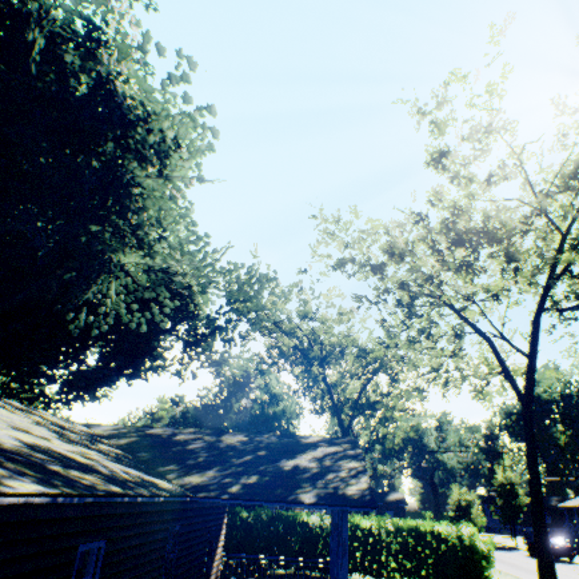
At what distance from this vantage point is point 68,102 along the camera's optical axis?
16.2 metres

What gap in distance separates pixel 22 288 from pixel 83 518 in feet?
57.8

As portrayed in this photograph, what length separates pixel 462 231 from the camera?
2350 cm

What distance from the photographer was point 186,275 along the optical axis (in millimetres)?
22466

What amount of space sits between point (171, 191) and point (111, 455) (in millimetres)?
13634

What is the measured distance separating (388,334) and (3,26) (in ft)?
83.8

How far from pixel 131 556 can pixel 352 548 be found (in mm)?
14060

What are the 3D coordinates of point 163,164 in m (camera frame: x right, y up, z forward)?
(-4.84, 4.75, 17.14)

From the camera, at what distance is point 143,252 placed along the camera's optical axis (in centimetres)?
1786

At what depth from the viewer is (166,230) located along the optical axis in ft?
56.2

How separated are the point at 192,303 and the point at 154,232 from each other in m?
10.2

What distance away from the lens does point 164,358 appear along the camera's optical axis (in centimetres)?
2463

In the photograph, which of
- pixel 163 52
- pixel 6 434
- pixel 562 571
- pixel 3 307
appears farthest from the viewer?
pixel 562 571

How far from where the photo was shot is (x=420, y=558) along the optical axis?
1883 cm

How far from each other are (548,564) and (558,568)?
1350cm

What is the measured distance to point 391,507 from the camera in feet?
246

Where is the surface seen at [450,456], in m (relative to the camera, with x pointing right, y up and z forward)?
(30.18, -31.51, 76.66)

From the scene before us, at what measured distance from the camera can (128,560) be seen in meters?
9.40

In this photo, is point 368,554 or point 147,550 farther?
point 368,554

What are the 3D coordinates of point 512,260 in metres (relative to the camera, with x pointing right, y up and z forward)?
(11.98, 1.46, 22.58)

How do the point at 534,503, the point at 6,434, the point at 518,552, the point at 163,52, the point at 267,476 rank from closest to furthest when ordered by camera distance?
the point at 6,434 → the point at 267,476 → the point at 534,503 → the point at 163,52 → the point at 518,552

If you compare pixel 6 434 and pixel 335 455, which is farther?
pixel 335 455

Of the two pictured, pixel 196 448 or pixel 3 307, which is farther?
pixel 3 307
